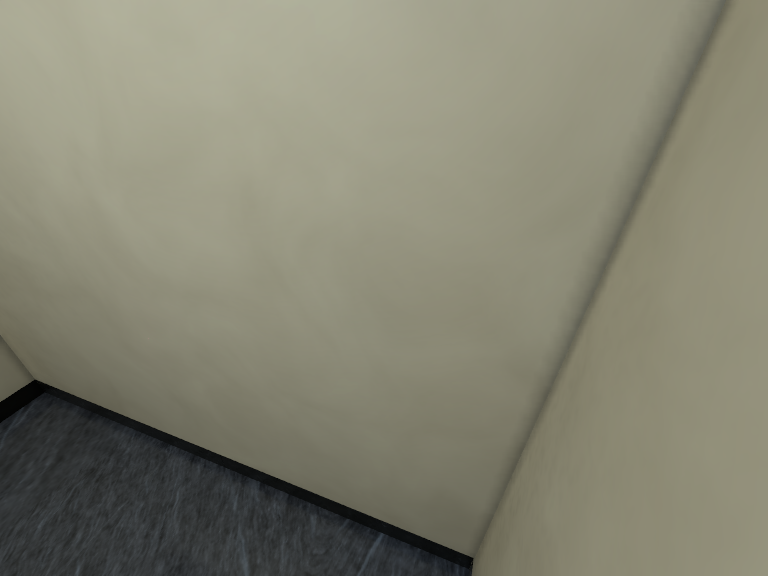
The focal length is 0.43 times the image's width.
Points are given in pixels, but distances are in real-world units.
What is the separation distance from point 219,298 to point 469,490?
3.235ft

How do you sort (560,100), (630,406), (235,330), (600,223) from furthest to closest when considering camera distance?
(235,330) > (600,223) > (560,100) > (630,406)

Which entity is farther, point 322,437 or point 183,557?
point 183,557

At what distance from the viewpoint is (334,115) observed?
0.632 m

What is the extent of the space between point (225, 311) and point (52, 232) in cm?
66.5

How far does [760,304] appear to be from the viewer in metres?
0.261

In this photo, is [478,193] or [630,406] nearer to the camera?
[630,406]

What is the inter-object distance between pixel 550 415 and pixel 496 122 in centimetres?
60.1

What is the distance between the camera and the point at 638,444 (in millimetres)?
384

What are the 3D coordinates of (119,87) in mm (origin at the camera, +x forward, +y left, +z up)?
(756, 575, 436)

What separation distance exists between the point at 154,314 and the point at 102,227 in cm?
31.9

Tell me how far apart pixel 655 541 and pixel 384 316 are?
60.6 cm

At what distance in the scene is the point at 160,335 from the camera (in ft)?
4.129

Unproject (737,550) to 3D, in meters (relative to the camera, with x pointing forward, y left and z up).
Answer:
(0.235, -0.239, -0.178)

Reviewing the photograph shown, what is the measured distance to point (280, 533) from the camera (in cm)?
149.5

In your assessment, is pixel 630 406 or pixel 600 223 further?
pixel 600 223

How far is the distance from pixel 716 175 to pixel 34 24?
4.060 ft

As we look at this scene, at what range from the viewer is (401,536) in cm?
146.0

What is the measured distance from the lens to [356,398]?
41.79 inches

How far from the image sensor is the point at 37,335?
1.645 metres

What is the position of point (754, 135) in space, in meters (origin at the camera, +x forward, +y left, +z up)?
(0.309, -0.329, 0.135)

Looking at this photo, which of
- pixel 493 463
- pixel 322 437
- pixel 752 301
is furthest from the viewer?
pixel 322 437

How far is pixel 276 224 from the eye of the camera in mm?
810
